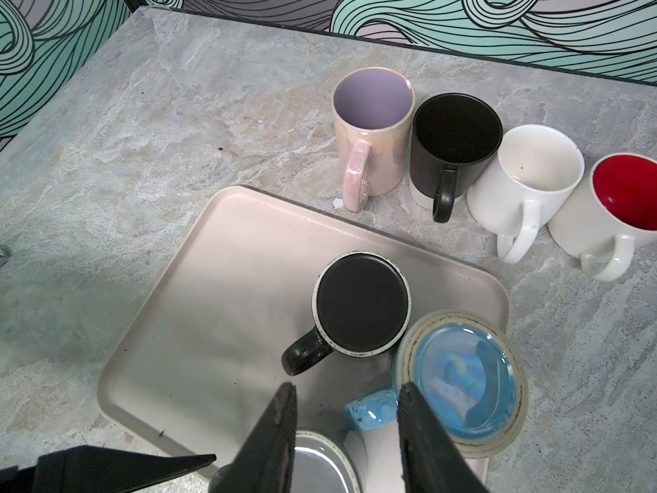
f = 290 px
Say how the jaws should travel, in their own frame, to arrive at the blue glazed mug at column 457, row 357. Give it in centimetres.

Right by 7.7 cm / down by 6.7 cm / forward by 7.7 cm.

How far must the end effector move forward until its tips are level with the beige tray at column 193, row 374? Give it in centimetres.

14.6 cm.

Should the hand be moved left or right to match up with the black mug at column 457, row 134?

Right.

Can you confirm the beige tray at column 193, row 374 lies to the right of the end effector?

Nope.

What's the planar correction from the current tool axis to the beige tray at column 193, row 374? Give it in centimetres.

Left by 15.8 cm / down by 17.0 cm.

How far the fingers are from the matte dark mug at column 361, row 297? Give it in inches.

5.5 in.

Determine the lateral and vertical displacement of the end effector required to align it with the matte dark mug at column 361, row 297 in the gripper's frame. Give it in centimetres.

Right by 1.4 cm / down by 5.9 cm.

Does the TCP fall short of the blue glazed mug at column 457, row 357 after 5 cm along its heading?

Yep.

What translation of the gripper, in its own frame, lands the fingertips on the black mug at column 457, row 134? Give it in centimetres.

Right by 13.3 cm / up by 3.6 cm / forward by 28.9 cm.

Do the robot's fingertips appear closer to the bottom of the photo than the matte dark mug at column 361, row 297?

Yep.

